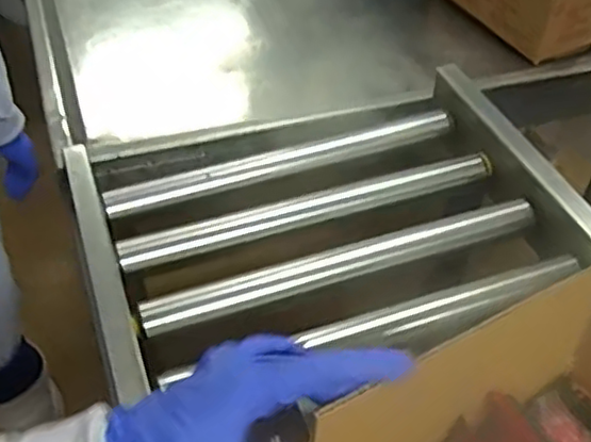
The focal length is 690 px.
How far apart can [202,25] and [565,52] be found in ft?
2.160

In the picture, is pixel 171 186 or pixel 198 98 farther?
pixel 198 98

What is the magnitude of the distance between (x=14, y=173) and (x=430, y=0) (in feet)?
2.674

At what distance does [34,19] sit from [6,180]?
304 millimetres

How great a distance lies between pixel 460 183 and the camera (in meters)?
0.934

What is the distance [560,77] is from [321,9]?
0.490 m

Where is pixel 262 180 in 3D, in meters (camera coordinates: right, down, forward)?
(-0.045, -0.055, 0.942)

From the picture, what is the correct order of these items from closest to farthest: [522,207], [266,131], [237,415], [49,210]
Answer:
[237,415], [522,207], [266,131], [49,210]

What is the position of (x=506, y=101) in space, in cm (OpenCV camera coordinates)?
(35.3, -20.0, 115.8)

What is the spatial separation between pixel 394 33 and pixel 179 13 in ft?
1.358

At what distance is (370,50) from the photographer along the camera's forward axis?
136.1 cm

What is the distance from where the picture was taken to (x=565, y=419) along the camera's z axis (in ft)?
1.733

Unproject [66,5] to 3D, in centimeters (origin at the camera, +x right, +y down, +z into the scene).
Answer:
(-39.7, -37.3, 122.5)

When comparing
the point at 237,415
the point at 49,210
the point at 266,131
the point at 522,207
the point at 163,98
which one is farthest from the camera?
the point at 49,210

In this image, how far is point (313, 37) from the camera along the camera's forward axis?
54.01 inches

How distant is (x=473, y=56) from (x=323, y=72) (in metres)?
0.288

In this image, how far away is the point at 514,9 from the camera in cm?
120.9

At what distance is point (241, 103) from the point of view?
4.379 feet

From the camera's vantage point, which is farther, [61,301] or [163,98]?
[61,301]

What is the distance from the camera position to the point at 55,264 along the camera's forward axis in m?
2.026

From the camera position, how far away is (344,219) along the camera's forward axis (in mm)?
899

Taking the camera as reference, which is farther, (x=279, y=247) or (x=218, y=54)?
(x=218, y=54)

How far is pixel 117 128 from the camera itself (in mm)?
1213
